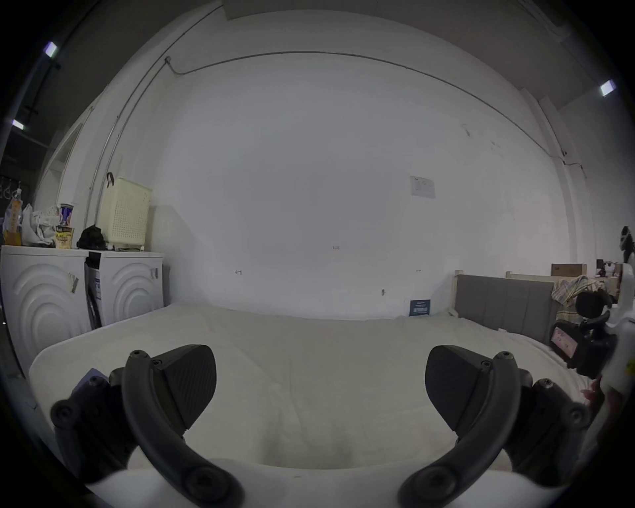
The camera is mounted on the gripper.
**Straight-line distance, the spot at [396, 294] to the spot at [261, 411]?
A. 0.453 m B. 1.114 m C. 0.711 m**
B. 1.114 m

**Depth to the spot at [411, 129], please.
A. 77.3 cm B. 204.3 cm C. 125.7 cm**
C. 125.7 cm

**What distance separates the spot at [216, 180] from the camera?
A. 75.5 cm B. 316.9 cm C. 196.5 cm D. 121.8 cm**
D. 121.8 cm

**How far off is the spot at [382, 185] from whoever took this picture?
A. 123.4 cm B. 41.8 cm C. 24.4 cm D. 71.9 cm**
A. 123.4 cm

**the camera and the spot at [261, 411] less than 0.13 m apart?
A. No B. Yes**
A. No

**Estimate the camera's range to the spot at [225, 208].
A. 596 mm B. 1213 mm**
B. 1213 mm

